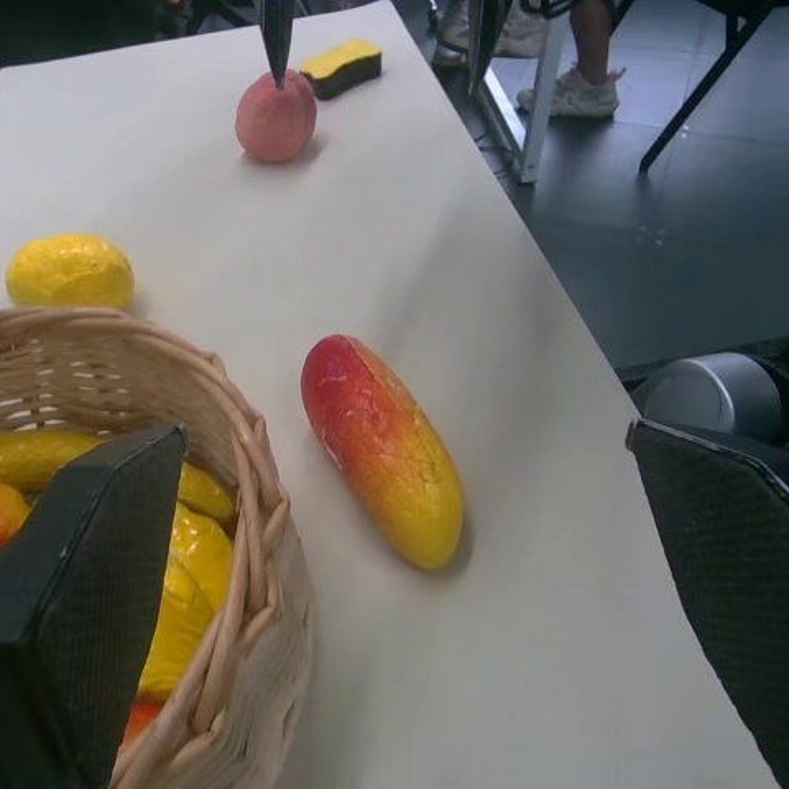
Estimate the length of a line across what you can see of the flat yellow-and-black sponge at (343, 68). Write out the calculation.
Real size ≈ 3.8 cm
Edges: (334, 48), (352, 87)
Apparent size = √((352 − 334)² + (87 − 48)²) = 43 px
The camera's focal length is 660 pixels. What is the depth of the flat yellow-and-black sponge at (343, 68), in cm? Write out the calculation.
Depth = focal length × real size ÷ apparent size = 660 × 3.8 ÷ 43 = 58.3 cm
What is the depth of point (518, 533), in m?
0.301
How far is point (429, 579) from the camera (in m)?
0.289
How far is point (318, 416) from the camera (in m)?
0.306
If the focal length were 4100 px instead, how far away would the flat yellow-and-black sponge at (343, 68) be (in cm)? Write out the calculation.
Depth = focal length × real size ÷ apparent size = 4100 × 3.8 ÷ 43 = 362.3 cm
